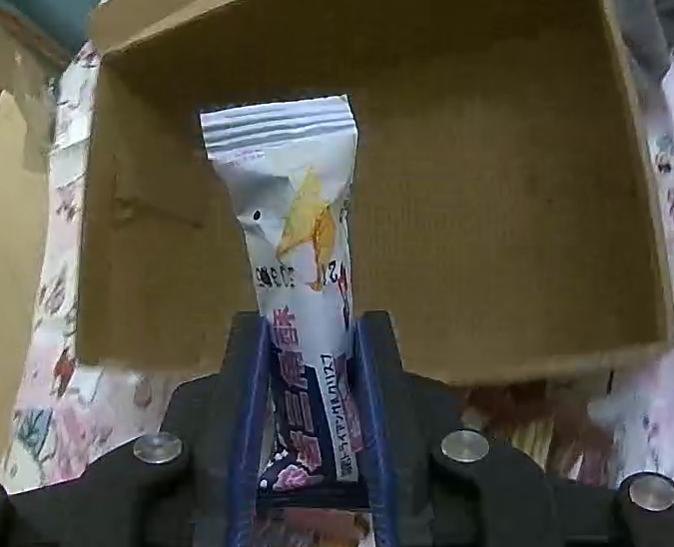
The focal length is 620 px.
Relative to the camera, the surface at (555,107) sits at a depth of 30.0 cm.
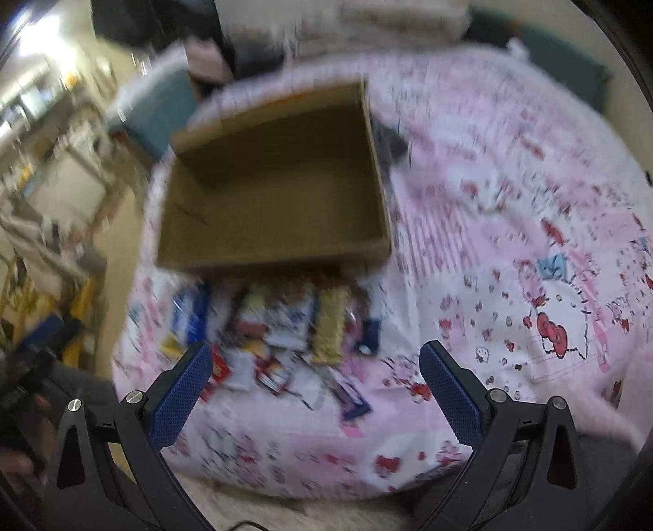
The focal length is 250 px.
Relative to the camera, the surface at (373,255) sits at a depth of 23.8 cm.
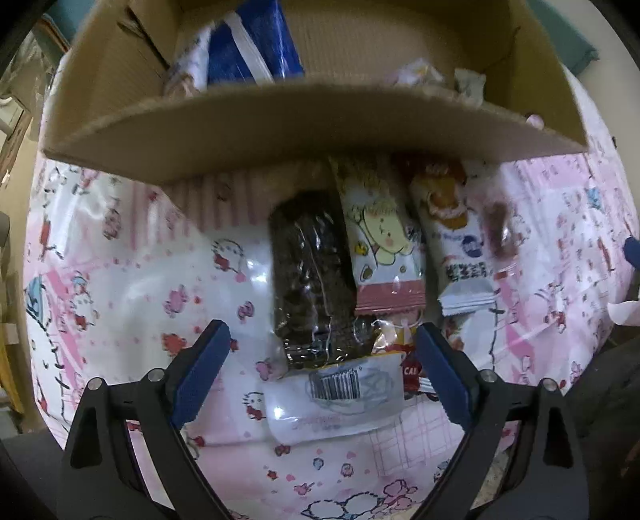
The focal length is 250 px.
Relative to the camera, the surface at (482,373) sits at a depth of 6.5 cm.
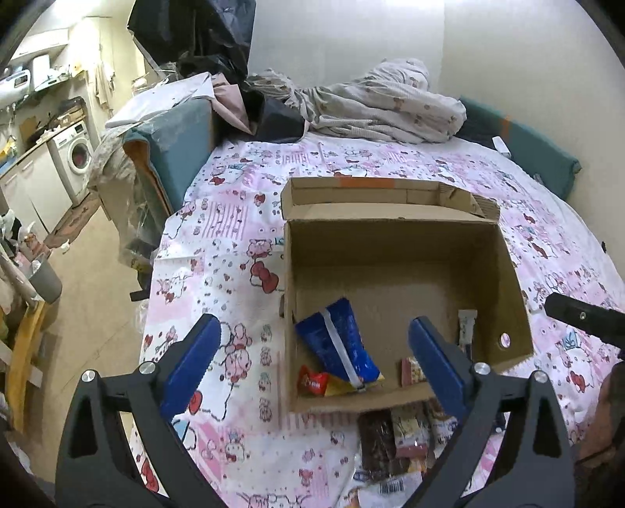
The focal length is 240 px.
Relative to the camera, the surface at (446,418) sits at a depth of 19.4 cm.
